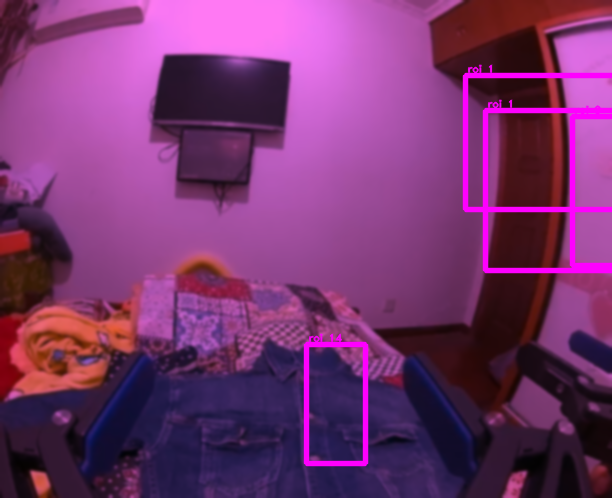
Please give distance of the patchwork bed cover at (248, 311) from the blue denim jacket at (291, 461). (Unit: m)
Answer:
0.559
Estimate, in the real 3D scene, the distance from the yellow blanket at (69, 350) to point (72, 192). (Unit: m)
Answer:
1.351
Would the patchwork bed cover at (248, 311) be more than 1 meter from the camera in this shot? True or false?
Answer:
false
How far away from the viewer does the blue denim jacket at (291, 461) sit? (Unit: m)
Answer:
0.333
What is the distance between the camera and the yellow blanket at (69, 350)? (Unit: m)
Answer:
0.436
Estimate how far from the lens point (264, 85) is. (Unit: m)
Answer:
1.440
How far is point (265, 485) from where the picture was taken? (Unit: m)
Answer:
0.280
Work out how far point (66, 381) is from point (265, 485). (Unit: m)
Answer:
0.436
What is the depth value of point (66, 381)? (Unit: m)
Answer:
0.388
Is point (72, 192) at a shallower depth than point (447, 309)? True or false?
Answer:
true
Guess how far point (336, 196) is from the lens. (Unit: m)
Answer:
1.754
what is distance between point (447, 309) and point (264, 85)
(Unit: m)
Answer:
2.094
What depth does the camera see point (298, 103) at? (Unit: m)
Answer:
1.577
